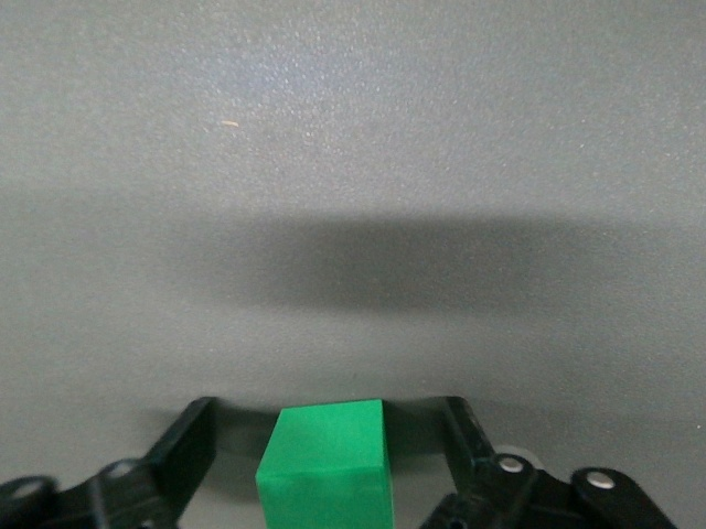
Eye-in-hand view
How much distance separates the camera from the surface at (388, 341)? I need it in mm. No need to be exact. Number only.
134
Depth estimate for the surface at (32, 172), please. I need it in mm. No need to be exact. Number only.
129
I want to know how far the surface at (506, 31) is from the camera. I need it in mm. No need to be exact. Number only.
115
Please identify which of the surface at (514, 86) and the surface at (606, 507) is nearest the camera.
surface at (606, 507)
